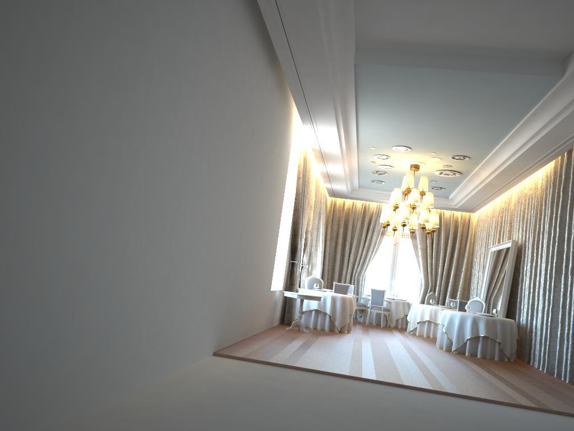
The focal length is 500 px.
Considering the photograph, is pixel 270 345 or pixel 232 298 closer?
pixel 232 298

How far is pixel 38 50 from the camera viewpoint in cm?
252

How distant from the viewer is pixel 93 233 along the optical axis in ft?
10.5

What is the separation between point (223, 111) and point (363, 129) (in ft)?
17.8

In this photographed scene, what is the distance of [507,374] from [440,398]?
10.7ft

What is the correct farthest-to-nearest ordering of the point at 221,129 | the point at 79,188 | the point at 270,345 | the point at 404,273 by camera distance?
the point at 404,273 > the point at 270,345 > the point at 221,129 > the point at 79,188

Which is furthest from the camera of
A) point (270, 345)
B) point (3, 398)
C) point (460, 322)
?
point (460, 322)

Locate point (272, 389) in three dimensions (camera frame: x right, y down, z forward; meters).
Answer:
(-0.14, 1.70, 4.86)

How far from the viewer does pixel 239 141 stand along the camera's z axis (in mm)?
6292

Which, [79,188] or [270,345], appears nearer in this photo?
[79,188]

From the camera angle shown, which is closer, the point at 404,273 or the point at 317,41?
the point at 317,41

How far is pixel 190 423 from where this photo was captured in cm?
347

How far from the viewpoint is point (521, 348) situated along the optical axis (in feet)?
35.1

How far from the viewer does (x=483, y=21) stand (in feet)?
20.5

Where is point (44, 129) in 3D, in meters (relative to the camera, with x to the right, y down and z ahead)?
(-1.28, -0.45, 2.63)

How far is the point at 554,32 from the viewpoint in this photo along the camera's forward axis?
628 cm

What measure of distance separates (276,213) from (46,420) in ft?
21.6

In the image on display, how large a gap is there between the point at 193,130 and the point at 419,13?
346 cm

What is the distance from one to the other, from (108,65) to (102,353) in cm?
197

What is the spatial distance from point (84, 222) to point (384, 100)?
6603 mm

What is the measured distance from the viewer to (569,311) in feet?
27.9

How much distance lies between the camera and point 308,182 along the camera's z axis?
12.1 m

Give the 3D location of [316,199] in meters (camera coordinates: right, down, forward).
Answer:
(0.84, -0.45, 14.11)
